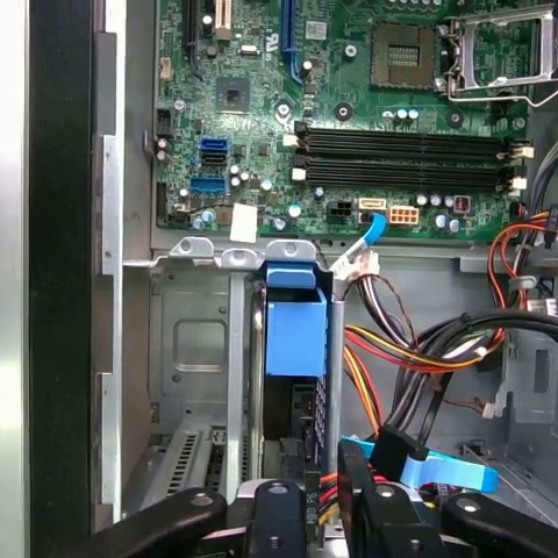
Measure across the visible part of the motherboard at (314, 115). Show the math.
Real size ≈ 24.7 cm
Opposite edges: (156, 111), (526, 121)
Size in pixels = √((526 − 156)² + (121 − 111)²) = 370 px
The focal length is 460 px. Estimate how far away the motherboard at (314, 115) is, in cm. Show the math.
Depth = focal length × real size / size in pixels = 460 × 24.7 / 370 = 30.7 cm
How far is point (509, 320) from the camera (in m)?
0.260
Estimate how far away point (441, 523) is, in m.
0.108
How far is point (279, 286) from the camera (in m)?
0.161
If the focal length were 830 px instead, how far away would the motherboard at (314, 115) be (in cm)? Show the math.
Depth = focal length × real size / size in pixels = 830 × 24.7 / 370 = 55.4 cm
